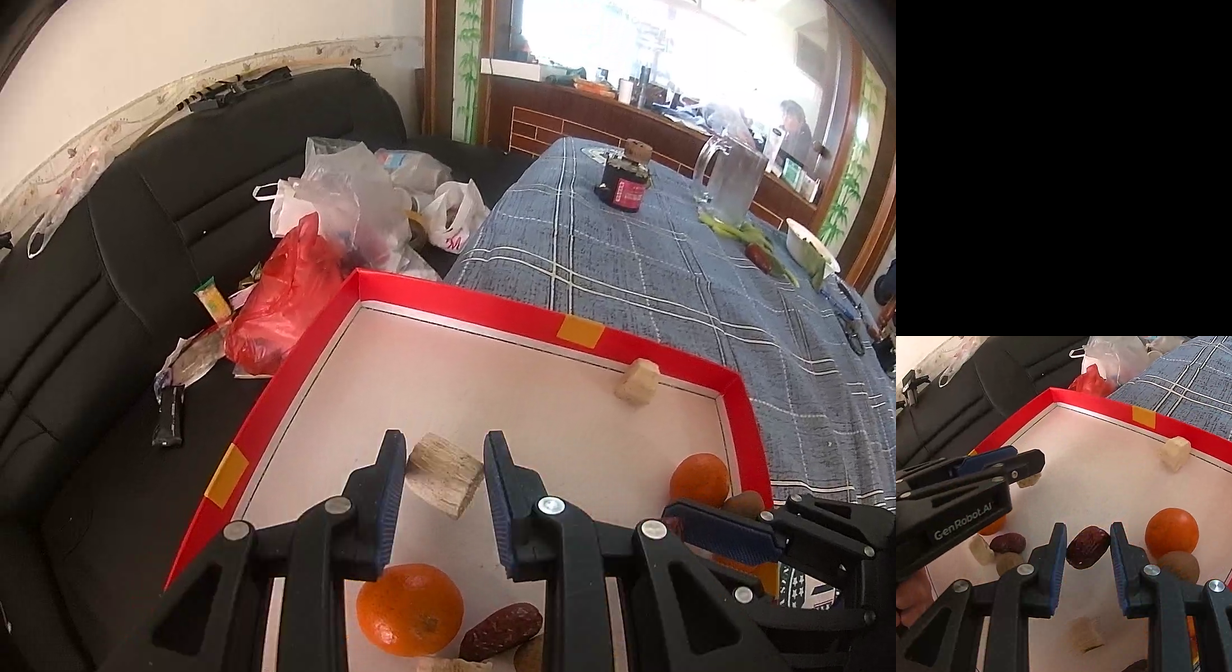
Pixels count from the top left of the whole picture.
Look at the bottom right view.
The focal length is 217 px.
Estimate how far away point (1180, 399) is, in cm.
22.0
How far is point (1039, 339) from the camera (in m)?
0.805
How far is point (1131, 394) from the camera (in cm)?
24.8
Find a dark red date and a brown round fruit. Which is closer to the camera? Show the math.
Dark red date: at (1088, 548), depth ≈ 11.4 cm
Brown round fruit: at (1180, 565), depth ≈ 9.1 cm
Compare the depths: 9.1 < 11.4
Answer: brown round fruit
